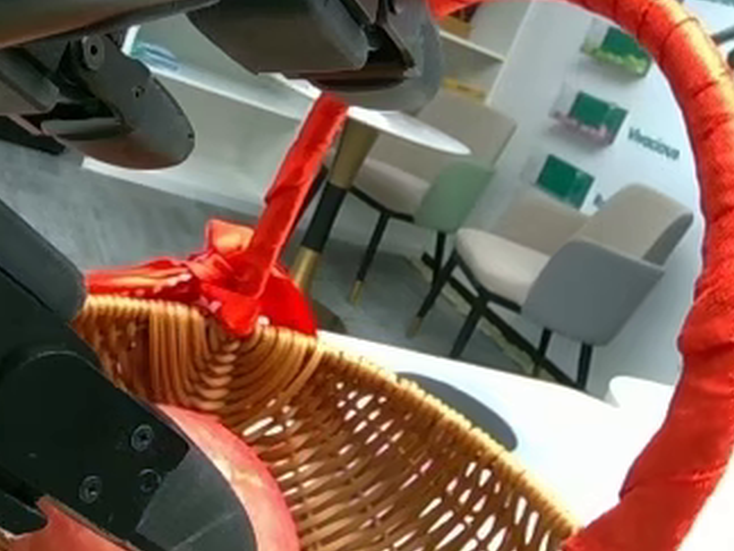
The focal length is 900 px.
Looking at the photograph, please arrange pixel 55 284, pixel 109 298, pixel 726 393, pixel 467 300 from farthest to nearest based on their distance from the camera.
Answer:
1. pixel 467 300
2. pixel 109 298
3. pixel 726 393
4. pixel 55 284

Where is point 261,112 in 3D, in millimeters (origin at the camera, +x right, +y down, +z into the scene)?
(-463, -713, 3860)

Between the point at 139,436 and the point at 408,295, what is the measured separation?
10.726 feet

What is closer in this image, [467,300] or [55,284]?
[55,284]

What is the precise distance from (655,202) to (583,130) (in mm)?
723

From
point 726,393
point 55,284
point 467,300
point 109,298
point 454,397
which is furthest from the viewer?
point 467,300

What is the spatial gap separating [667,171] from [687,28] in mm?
3267

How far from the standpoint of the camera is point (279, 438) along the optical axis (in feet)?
0.984

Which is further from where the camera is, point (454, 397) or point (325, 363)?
point (454, 397)

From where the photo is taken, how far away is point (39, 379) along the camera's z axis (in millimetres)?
93

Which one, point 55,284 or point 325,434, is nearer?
point 55,284

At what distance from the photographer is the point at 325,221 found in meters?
2.922

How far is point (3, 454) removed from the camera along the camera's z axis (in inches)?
3.53

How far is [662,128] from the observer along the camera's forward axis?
3276 millimetres

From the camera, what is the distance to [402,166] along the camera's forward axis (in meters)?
3.046

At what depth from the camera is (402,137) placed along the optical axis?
2.923 metres

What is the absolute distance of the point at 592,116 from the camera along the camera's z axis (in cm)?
356.4

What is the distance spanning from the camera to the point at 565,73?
3.713 metres

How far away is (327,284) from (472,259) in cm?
52.9

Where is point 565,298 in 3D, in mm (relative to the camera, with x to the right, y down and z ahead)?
(574, 62, 2728)

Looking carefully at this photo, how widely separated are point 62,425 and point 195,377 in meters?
0.191

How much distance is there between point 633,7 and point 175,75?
370.8 cm

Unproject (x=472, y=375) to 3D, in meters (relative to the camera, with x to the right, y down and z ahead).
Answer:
(0.068, 0.065, 0.611)
